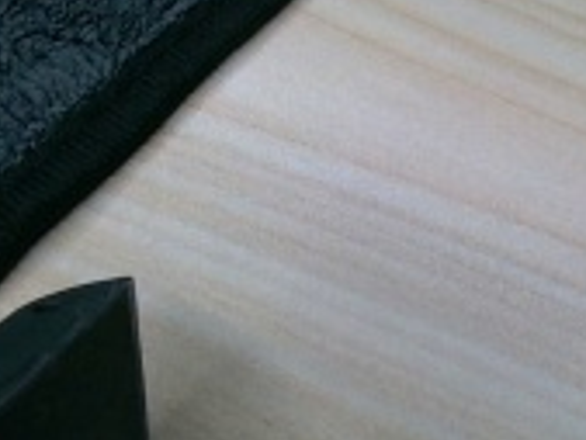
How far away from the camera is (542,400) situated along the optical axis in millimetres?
94

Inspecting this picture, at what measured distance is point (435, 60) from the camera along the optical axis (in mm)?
125

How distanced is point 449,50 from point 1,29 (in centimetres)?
7.7

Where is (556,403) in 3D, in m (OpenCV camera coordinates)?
(0.034, 0.024, 0.094)

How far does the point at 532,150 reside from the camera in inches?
4.48

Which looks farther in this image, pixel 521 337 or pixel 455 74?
pixel 455 74

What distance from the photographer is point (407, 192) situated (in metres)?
0.113

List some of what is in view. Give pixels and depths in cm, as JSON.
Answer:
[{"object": "hem", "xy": [116, 112], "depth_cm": 12.8}]

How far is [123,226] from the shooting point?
0.117 m

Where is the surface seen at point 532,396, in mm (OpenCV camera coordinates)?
(31, 23, 95)

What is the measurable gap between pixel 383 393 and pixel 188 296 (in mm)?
31

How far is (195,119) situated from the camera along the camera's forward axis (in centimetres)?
12.6

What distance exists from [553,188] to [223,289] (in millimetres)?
51

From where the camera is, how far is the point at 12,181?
0.123 m

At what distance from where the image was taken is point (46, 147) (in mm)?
126

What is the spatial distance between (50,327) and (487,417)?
5.3 centimetres
